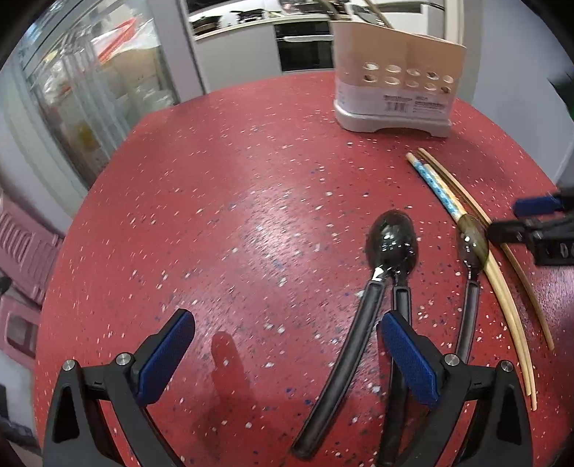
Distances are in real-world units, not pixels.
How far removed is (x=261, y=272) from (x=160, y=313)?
0.249 ft

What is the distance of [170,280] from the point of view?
144 mm

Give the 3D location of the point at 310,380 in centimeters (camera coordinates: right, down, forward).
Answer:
(1.2, 7.4, 9.6)

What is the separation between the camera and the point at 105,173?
11.57 inches

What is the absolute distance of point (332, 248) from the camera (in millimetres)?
142

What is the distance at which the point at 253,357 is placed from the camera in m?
0.107

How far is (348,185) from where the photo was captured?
17.6 cm

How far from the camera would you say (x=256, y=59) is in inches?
56.67

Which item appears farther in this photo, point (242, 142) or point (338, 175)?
point (242, 142)

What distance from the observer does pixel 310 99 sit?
1.009 ft

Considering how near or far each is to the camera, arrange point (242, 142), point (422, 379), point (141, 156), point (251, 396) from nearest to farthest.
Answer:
point (422, 379) < point (251, 396) < point (242, 142) < point (141, 156)

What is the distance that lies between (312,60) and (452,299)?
197.5 centimetres

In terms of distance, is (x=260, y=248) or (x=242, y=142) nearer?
(x=260, y=248)

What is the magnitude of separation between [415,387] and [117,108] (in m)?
0.829

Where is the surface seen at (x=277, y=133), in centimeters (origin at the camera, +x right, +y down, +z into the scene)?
(-1.1, -11.6, 24.5)

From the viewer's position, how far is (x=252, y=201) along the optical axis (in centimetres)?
17.8

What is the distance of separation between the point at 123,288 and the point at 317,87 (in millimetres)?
415
